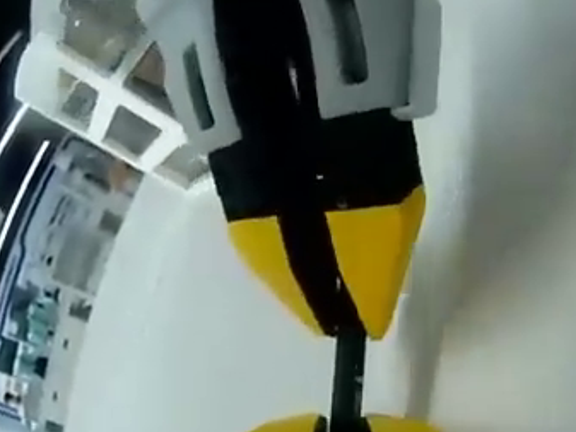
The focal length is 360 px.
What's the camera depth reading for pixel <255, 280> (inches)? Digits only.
9.0
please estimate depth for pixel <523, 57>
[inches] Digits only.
5.4
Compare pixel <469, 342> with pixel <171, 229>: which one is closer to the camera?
pixel <469, 342>
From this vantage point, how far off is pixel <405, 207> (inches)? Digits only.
3.3
